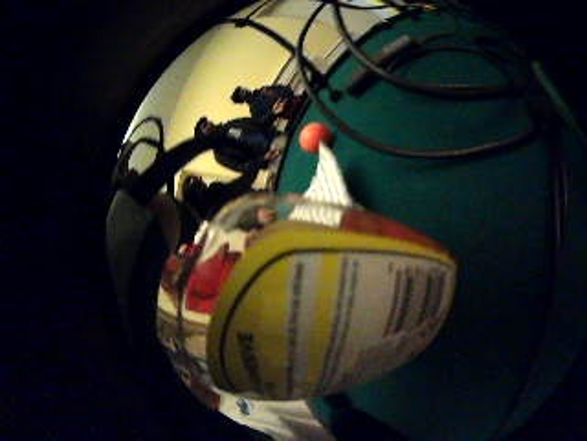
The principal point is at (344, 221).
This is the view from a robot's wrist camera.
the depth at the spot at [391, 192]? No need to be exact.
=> Maybe 11 centimetres.
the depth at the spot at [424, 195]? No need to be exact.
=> Maybe 9 centimetres.
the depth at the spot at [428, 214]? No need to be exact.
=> Maybe 8 centimetres.
